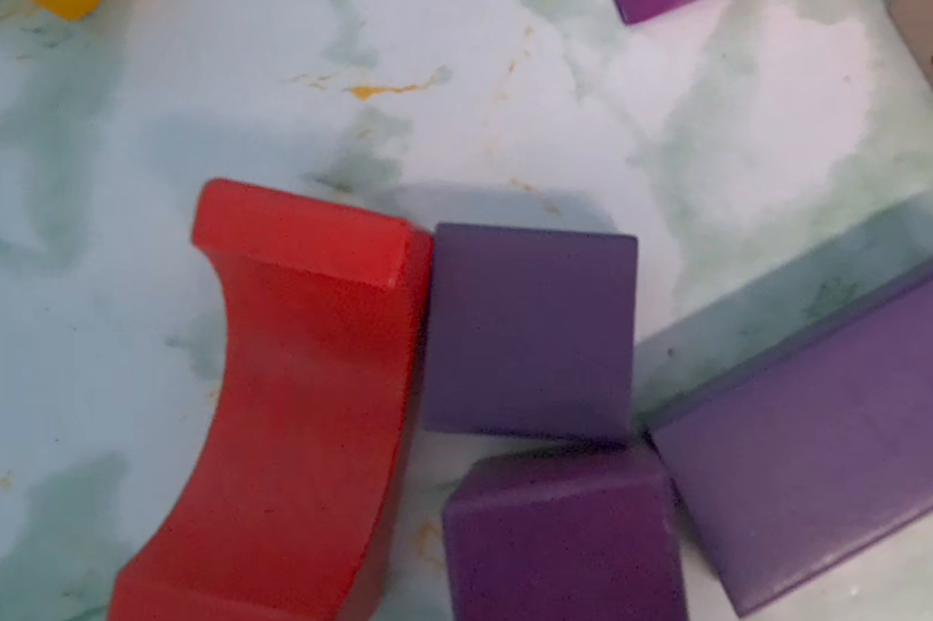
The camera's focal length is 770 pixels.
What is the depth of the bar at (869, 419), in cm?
10.9
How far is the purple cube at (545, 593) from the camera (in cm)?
10.0
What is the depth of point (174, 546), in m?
0.104
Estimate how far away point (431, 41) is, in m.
0.131
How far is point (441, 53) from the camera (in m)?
0.131
